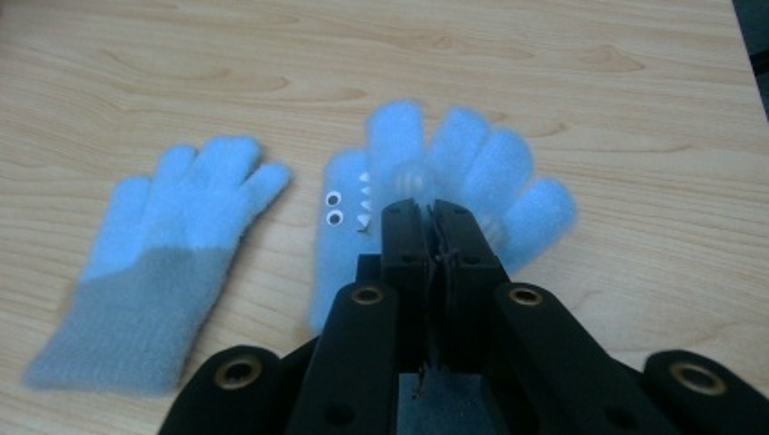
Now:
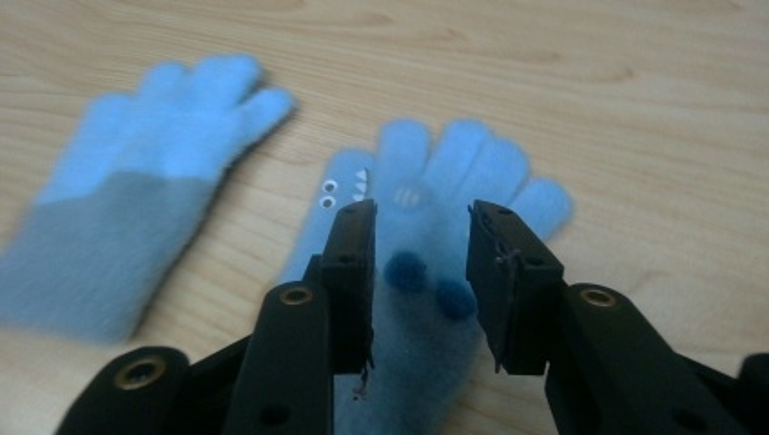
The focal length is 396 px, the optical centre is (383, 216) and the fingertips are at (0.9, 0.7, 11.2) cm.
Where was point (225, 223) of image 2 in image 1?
[243, 282]
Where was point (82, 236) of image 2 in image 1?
[129, 305]
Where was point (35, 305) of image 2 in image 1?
[101, 366]
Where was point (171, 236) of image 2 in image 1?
[202, 298]
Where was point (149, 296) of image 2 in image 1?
[189, 350]
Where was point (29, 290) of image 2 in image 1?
[95, 355]
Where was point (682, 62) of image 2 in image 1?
[603, 114]
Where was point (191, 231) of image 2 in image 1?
[217, 292]
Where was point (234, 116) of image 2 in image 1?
[242, 190]
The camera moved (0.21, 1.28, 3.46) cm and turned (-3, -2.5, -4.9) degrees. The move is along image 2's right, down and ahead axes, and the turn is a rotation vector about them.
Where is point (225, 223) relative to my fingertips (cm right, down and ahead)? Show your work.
Match in image 1: (243, 282)
Lens distortion: small
Corrected for the turn = (243, 282) rotated by (3, 2.5, 4.9) degrees = (259, 249)
Parallax in x = 259 - 225 = 34 px
Pixels from centre = 259 - 383 = -124 px
Depth = (focal length · move right - pixels from centre · move ahead) / parallax = (396 · 0.21 - (-124) · 3.46) / 34 = (83.16 - (-429.04)) / 34 = 512.2 / 34 = 15.1 cm
Right of the camera = (x - centre x) · depth / focal length = (225 - 383) · 15.1 / 396 = -6.0 cm
Down from the camera = (y - centre y) · depth / focal length = (223 - 216) · 15.1 / 396 = 0.3 cm
Offset = (right, down, depth) - fingertips = (-6.0, 0.3, 15.1) - (0.9, 0.7, 11.2) = (-6.9, -0.4, 3.9) cm
Is that point where the fingertips would close? no
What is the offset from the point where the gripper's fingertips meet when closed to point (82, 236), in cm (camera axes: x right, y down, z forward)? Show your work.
Match in image 1: (129, 305)
Lens distortion: small
Corrected for the turn = (129, 305) rotated by (3, 2.5, 4.9) degrees = (149, 261)
Parallax in x = 149 - 82 = 67 px
Pixels from centre = 149 - 383 = -234 px
Depth = (focal length · move right - pixels from centre · move ahead) / parallax = (396 · 0.21 - (-234) · 3.46) / 67 = (83.16 - (-809.64)) / 67 = 892.8 / 67 = 13.3 cm
Right of the camera = (x - centre x) · depth / focal length = (82 - 383) · 13.3 / 396 = -10.1 cm
Down from the camera = (y - centre y) · depth / focal length = (236 - 216) · 13.3 / 396 = 0.7 cm
Offset = (right, down, depth) - fingertips = (-10.1, 0.7, 13.3) - (0.9, 0.7, 11.2) = (-11.0, 0.0, 2.1) cm
Is that point where the fingertips would close? no
